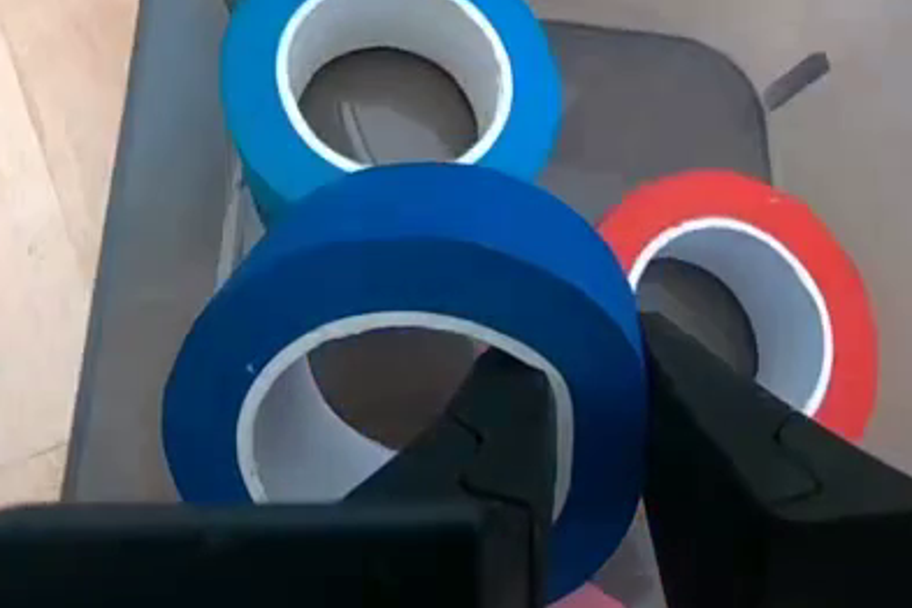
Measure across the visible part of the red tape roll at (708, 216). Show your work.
Actual size ≈ 5.6 cm
Opposite edges: (644, 187), (875, 365)
Apparent size = √((875 - 644)² + (365 - 187)²) = 292 px
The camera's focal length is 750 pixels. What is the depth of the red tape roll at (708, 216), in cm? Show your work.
Distance = focal length · actual size / apparent size = 750 · 5.6 / 292 = 14.4 cm
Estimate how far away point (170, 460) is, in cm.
9.2
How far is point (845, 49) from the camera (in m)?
0.203
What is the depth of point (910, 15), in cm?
21.3
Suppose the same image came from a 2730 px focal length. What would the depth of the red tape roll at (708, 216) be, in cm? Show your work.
Distance = focal length · actual size / apparent size = 2730 · 5.6 / 292 = 52.4 cm
